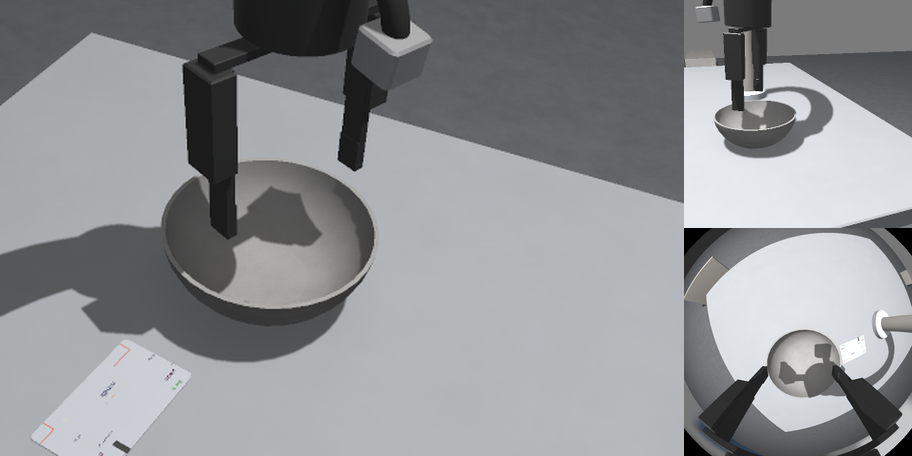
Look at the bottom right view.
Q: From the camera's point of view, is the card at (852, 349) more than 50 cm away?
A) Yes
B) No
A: B) No
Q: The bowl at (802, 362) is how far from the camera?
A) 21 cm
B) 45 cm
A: A) 21 cm
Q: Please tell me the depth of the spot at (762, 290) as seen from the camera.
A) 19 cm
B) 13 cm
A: A) 19 cm
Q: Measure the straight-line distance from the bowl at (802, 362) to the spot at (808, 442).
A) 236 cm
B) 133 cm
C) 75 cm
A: A) 236 cm
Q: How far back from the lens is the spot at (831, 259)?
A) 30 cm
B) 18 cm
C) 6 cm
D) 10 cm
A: B) 18 cm
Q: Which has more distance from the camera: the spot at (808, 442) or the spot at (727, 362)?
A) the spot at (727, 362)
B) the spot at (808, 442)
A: B) the spot at (808, 442)
